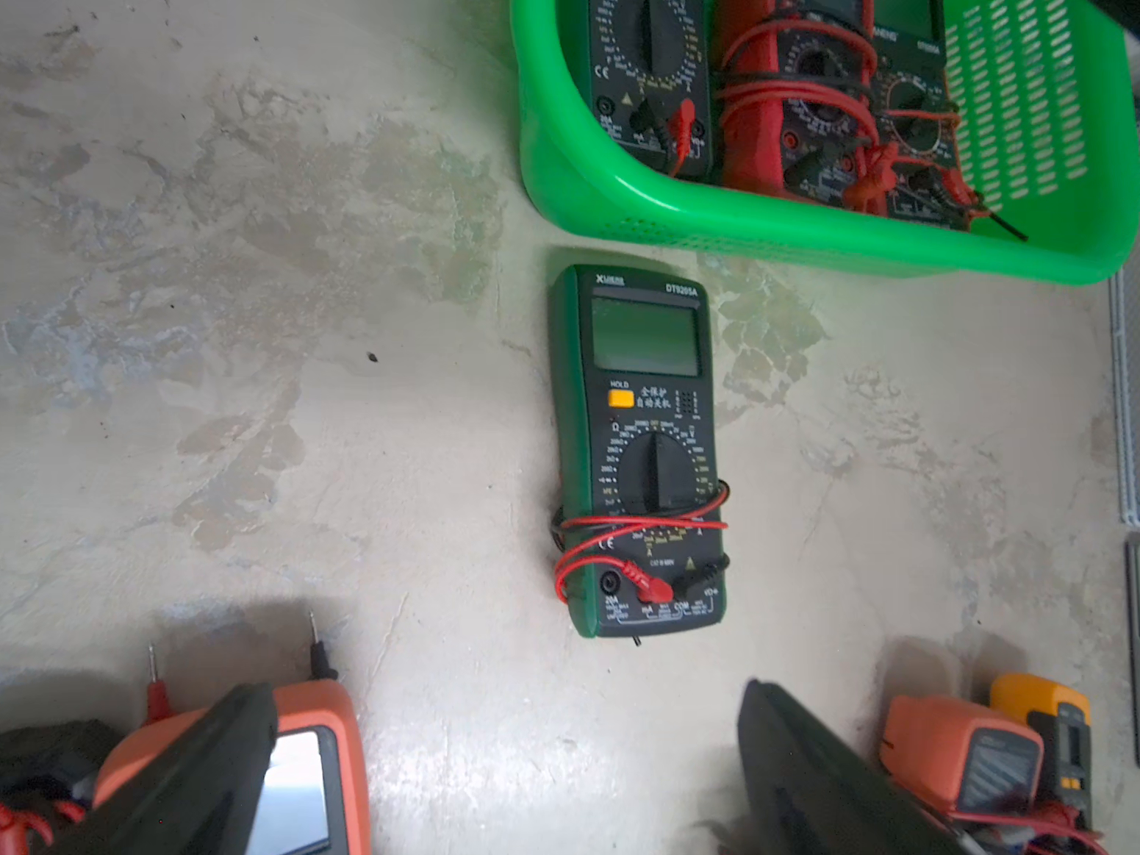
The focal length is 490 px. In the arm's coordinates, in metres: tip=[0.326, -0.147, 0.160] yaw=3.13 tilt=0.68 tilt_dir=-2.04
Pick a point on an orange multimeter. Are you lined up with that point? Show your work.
Orange multimeter: pixel (309, 834)
Going straight down, the gripper lands at: (410, 588)
Gap right in the image: about -0.038 m
Gap up in the image: about -0.068 m
Image right, in the arm's axes = (cos(yaw), sin(yaw)) = (cos(3.13), sin(3.13)) = (-1.000, 0.012)
Image up, in the arm's axes = (-sin(yaw), cos(yaw)) = (-0.012, -1.000)
Move = gap right * image right + gap up * image up = -0.038 * (-1.000, 0.012) + (-0.068) * (-0.012, -1.000) = (0.039, 0.068) m
New position = tip + move = (0.326, -0.147) + (0.039, 0.068) = (0.365, -0.079) m
Length of the move = sqrt(0.039^2 + 0.068^2) = 0.078 m
Lined up (within 0.02 m)? 0.078 >= 0.02, so no
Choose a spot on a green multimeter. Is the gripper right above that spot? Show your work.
Green multimeter: pixel (628, 320)
Going straight down, the gripper lands at: (410, 588)
Gap right in the image: about 0.099 m
Gap up in the image: about 0.121 m
Image right, in the arm's axes = (cos(yaw), sin(yaw)) = (cos(3.13), sin(3.13)) = (-1.000, 0.012)
Image up, in the arm's axes = (-sin(yaw), cos(yaw)) = (-0.012, -1.000)
Move = gap right * image right + gap up * image up = 0.099 * (-1.000, 0.012) + 0.121 * (-0.012, -1.000) = (-0.100, -0.120) m
New position = tip + move = (0.326, -0.147) + (-0.100, -0.120) = (0.226, -0.267) m
Length of the move = sqrt((-0.100)^2 + (-0.120)^2) = 0.156 m
Lined up (within 0.02 m)? 0.156 >= 0.02, so no
